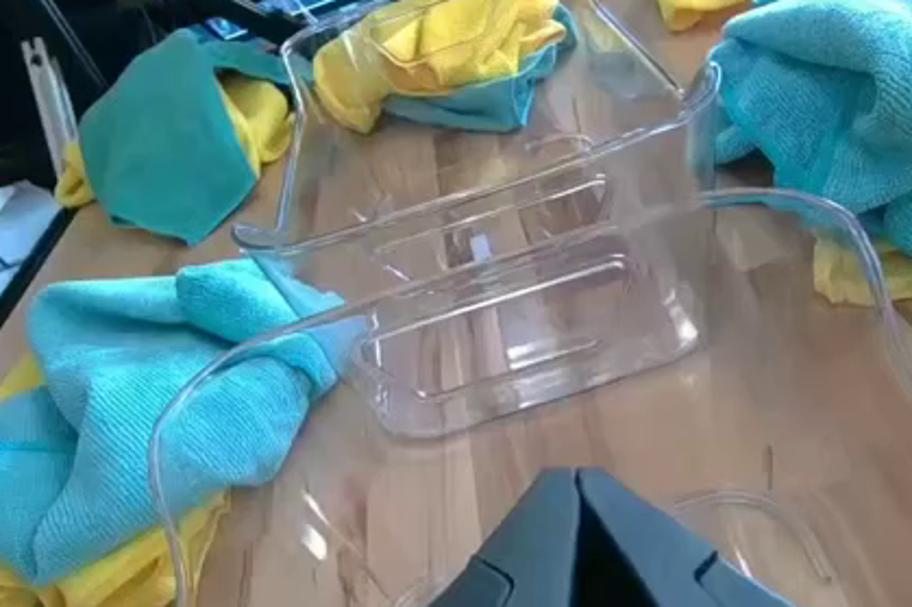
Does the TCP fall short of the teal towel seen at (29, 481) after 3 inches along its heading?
yes
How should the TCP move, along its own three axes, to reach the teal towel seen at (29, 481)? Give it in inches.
left by 7.6 inches, down by 2.9 inches, forward by 5.4 inches
